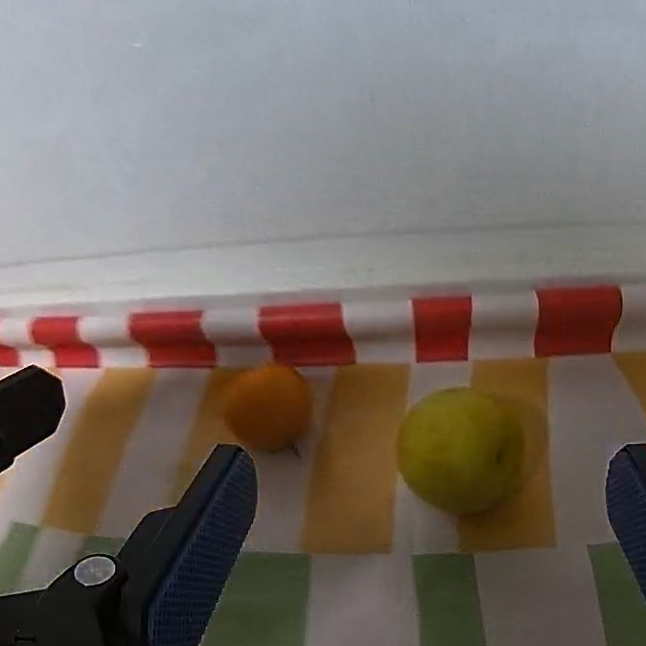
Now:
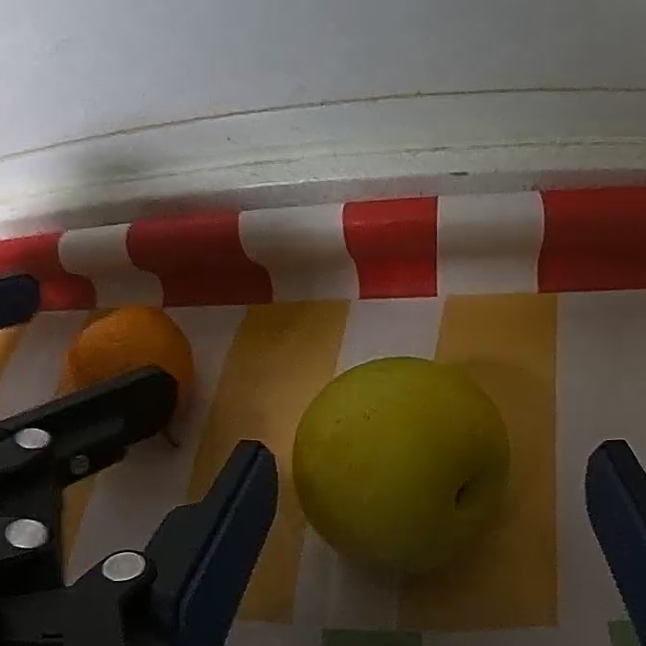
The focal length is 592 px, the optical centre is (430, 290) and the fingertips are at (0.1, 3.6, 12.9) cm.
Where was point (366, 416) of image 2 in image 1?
[444, 414]
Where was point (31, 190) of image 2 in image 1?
[165, 277]
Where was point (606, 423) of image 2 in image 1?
[583, 435]
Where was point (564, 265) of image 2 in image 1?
[552, 339]
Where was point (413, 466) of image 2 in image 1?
[473, 439]
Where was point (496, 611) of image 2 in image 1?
[518, 537]
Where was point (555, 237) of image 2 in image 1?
[545, 320]
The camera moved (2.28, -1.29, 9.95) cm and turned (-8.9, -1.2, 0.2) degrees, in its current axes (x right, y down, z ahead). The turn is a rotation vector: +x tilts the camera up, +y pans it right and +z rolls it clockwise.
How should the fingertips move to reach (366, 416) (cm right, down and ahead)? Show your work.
Same point in image 1: (444, 414)
Lens distortion: small
With the camera's turn undone = (444, 414) rotated by (8.9, 1.2, -0.2) degrees = (456, 320)
Parallax in y = 320 - 416 = -96 px
Pixels from centre = 320 - 290 = 30 px
Depth = (focal length · move down - pixels from centre · move ahead) / parallax = (592 · (-1.29) - 30 · 9.95) / (-96) = (-763.68 - 298.5) / (-96) = -1062.18 / (-96) = 11.1 cm
Right of the camera = (x - centre x) · depth / focal length = (366 - 430) · 11.1 / 592 = -1.2 cm
Down from the camera = (y - centre y) · depth / focal length = (416 - 290) · 11.1 / 592 = 2.4 cm
Offset = (right, down, depth) - fingertips = (-1.2, 2.4, 11.1) - (0.1, 3.6, 12.9) = (-1.3, -1.2, -1.8) cm
Between the fingers? maybe
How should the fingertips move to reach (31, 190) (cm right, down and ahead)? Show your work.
Same point in image 1: (165, 277)
Lens distortion: too large to triangulate
Depth by eye ≈ 19.3 cm
Right of the camera ≈ -15.8 cm
Down from the camera ≈ -4.0 cm
Offset = (right, down, depth) - fingertips = (-15.8, -4.0, 19.3) - (0.1, 3.6, 12.9) = (-15.9, -7.6, 6.4) cm
Between the fingers? no
